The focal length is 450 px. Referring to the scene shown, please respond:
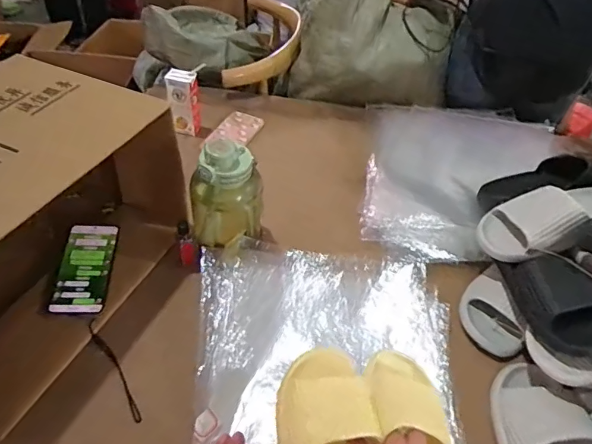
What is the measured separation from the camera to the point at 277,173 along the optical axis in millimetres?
877

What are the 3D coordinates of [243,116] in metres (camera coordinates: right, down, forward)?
(-0.120, -0.240, 1.029)

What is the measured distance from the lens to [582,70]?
3.356ft

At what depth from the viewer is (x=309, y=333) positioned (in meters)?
0.648

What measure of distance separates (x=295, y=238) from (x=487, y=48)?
68.2 centimetres

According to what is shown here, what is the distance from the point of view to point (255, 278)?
67.1 cm

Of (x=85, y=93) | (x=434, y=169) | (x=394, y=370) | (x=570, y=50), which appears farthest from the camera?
(x=570, y=50)

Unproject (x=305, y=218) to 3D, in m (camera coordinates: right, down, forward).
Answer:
(0.018, -0.007, 0.846)

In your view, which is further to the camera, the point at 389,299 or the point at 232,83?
the point at 232,83

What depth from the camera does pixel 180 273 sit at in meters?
0.716

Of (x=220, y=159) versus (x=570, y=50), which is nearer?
(x=220, y=159)

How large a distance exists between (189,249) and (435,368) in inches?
15.77

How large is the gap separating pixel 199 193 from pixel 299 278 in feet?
0.646

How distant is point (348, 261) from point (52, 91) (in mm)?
492

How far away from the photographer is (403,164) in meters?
0.883

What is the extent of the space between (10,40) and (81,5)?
0.343 m

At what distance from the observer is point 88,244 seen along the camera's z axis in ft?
2.313

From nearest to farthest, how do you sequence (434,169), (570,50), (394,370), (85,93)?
(394,370)
(85,93)
(434,169)
(570,50)

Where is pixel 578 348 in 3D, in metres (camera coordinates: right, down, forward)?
(0.338, 0.152, 0.542)

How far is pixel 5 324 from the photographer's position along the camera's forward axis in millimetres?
617

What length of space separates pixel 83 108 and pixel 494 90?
90.4 cm

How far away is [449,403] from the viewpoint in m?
0.585
